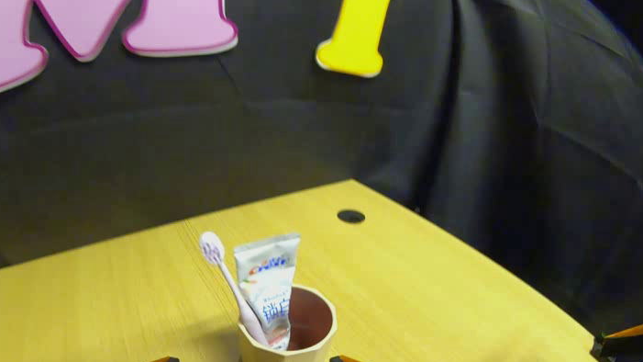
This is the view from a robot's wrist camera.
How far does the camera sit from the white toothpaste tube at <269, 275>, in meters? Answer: 0.20 m
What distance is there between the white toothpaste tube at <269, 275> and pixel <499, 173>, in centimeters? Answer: 70 cm
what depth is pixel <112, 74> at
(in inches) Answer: 11 in
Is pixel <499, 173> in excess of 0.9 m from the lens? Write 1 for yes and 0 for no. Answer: 0
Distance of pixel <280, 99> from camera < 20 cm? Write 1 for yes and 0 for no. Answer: 0
